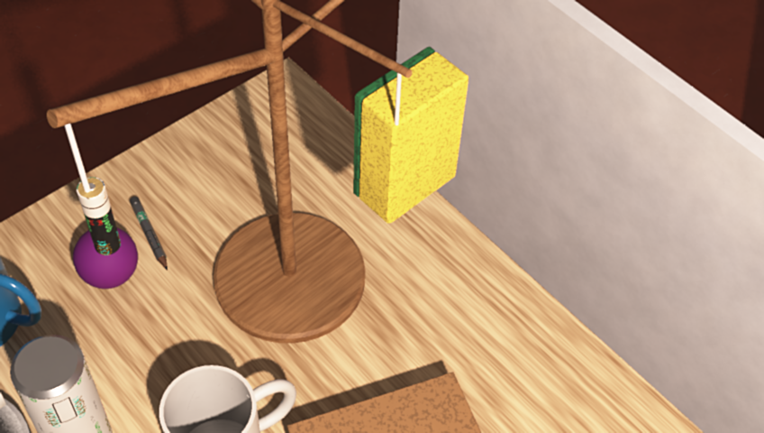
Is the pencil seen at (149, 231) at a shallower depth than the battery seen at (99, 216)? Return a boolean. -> false
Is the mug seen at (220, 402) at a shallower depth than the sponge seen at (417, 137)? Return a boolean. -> false
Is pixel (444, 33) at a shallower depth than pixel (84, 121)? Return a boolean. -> true
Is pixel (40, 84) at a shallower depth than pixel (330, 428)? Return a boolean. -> false
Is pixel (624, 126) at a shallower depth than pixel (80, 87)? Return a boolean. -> true
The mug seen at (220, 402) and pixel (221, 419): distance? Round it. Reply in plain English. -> Roughly 3 cm in a straight line.
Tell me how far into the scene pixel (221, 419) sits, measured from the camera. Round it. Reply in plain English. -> Close to 92 cm.
